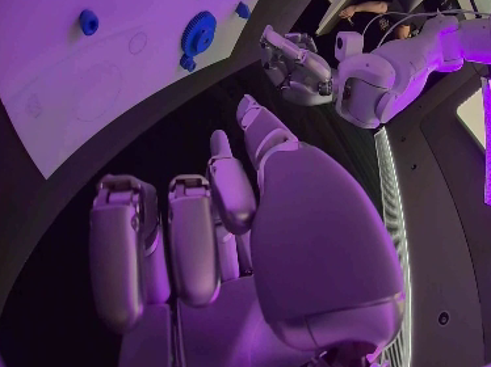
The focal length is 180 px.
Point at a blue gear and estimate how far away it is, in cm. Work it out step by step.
Position in the image: (198, 34)
Endpoints: (188, 55), (209, 14)
Size in the image = √((209 − 188)² + (55 − 14)²) = 46 px
Actual size ≈ 5.6 cm
Distance from the camera = focal length × actual size ÷ size in the image = 180 × 5.6 ÷ 46 = 21.9 cm
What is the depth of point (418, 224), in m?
1.284
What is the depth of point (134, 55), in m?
0.149
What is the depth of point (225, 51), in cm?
34.5
